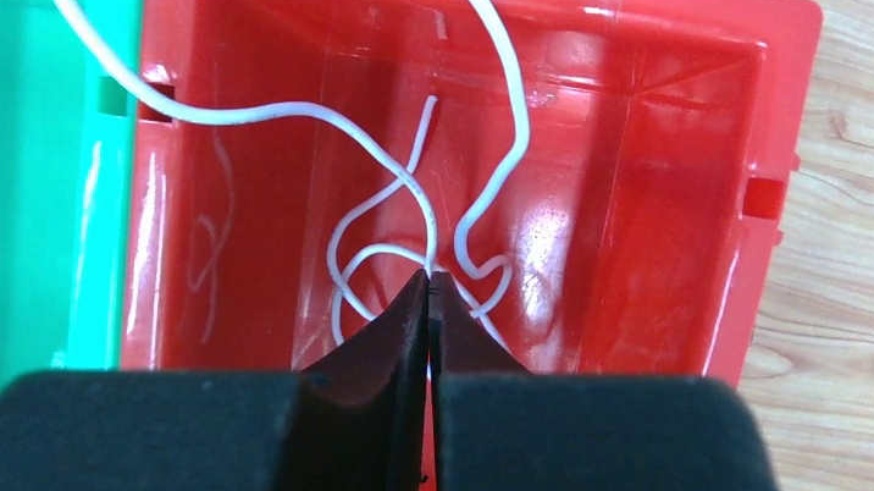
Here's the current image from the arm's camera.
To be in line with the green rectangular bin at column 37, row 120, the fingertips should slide 13.5 cm to the left.
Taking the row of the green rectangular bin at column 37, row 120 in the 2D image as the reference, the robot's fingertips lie below it.
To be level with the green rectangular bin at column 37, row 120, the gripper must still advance 5.6 cm.
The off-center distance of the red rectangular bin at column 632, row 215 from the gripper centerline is 5.6 cm to the right.
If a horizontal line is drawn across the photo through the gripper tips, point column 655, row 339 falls below it.
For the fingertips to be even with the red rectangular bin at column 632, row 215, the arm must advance 1.5 cm.
